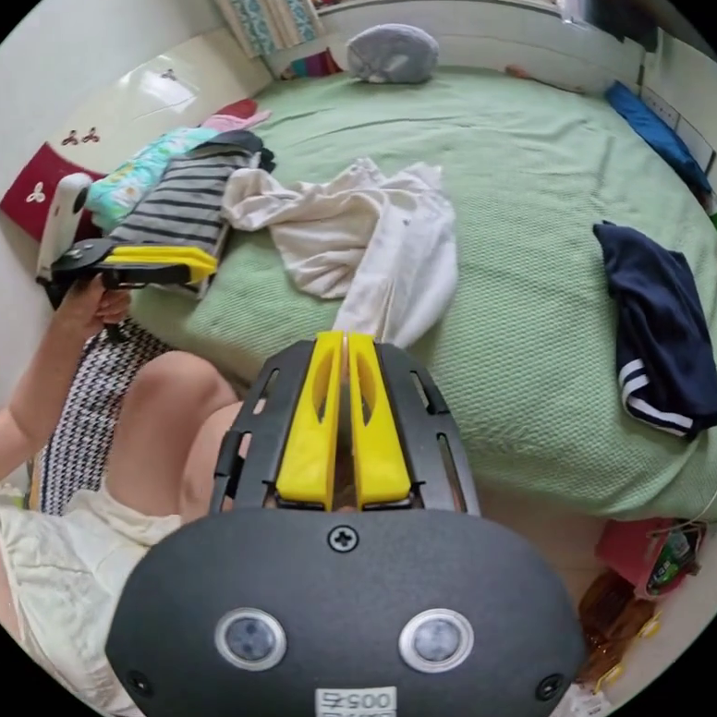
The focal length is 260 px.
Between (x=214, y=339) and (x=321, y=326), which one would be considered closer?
(x=321, y=326)

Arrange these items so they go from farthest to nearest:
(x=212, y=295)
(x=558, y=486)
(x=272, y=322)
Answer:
1. (x=212, y=295)
2. (x=272, y=322)
3. (x=558, y=486)

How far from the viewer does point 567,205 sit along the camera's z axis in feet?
1.020

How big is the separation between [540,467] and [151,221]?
0.797 meters

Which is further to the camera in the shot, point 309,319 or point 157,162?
point 157,162

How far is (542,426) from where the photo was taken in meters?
0.251

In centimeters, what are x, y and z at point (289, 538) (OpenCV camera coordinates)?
(-1.4, 3.8, 4.6)

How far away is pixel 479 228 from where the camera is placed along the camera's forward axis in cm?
33.4

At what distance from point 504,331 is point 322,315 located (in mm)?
243

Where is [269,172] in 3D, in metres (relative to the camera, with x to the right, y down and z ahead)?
(-0.228, -0.472, 0.531)

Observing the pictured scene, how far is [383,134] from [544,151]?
394 mm

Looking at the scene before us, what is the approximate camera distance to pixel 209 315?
1.472 ft

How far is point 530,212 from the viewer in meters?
0.321

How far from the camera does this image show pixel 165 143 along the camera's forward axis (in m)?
0.545

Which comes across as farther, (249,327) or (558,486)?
(249,327)

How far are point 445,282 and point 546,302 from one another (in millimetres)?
142

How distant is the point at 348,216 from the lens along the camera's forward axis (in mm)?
392

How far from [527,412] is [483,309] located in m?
0.135

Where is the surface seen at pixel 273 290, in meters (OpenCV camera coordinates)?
(-0.143, -0.113, 0.408)

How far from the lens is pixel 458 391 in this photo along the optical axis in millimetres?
282

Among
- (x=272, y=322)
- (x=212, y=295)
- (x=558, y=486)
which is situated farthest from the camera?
(x=212, y=295)

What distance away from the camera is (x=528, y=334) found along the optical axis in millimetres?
276

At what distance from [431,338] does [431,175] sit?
1.048ft
